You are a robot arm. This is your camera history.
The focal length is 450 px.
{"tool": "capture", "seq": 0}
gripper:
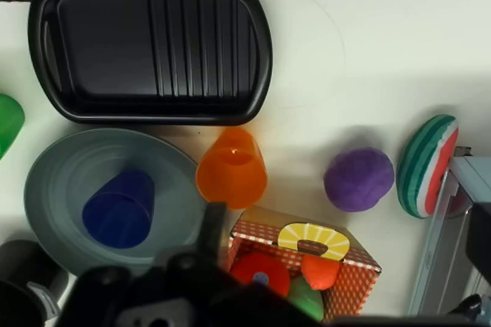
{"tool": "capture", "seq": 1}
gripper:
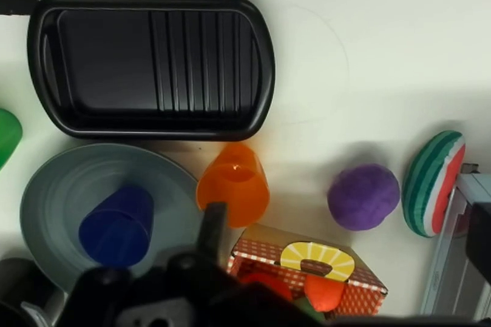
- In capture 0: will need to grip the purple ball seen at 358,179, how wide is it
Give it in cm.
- Around 8.3 cm across.
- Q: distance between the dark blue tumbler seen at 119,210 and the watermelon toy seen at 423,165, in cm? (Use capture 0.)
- Estimated: 34.2 cm.
